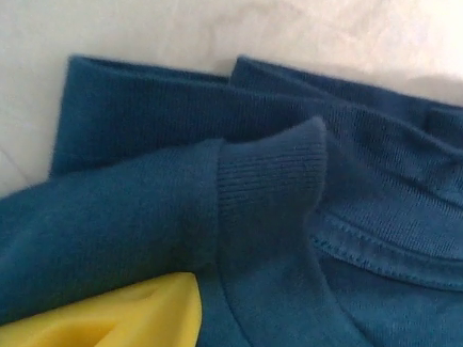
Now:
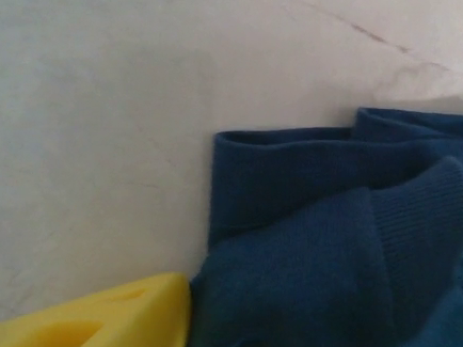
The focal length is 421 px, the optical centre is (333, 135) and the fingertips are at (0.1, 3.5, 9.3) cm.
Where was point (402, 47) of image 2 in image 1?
out of view
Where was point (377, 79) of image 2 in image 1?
[217, 11]
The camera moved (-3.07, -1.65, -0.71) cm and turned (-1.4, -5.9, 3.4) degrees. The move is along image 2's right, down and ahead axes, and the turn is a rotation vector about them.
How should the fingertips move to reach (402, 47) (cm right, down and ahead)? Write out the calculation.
Match in image 1: out of view, so can't triangulate
Depth by eye: about 11.2 cm
Right of the camera = (x - centre x) * depth / focal length = (402 - 333) * 11.2 / 421 = 1.8 cm
Down from the camera = (y - centre y) * depth / focal length = (47 - 135) * 11.2 / 421 = -2.3 cm
Offset = (right, down, depth) - fingertips = (1.8, -2.3, 11.2) - (0.1, 3.5, 9.3) = (1.7, -5.8, 1.9) cm
Between the fingers? no
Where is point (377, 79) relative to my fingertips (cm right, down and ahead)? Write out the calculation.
Match in image 1: (217, 11)
Lens distortion: small
With the camera's turn undone = (217, 11) rotated by (1.4, 5.9, -3.4) degrees = (255, 9)
Disparity in x = 255 - 377 = -122 px
Pixels from centre = 255 - 333 = -78 px
Depth = (focal length * move right - pixels from centre * move ahead) / disparity = (421 * (-3.07) - (-78) * (-0.71)) / (-122) = (-1292.47 - 55.38) / (-122) = -1347.85 / (-122) = 11.0 cm
Right of the camera = (x - centre x) * depth / focal length = (377 - 333) * 11.0 / 421 = 1.1 cm
Down from the camera = (y - centre y) * depth / focal length = (79 - 135) * 11.0 / 421 = -1.5 cm
Offset = (right, down, depth) - fingertips = (1.1, -1.5, 11.0) - (0.1, 3.5, 9.3) = (1.0, -5.0, 1.7) cm
Between the fingers? no
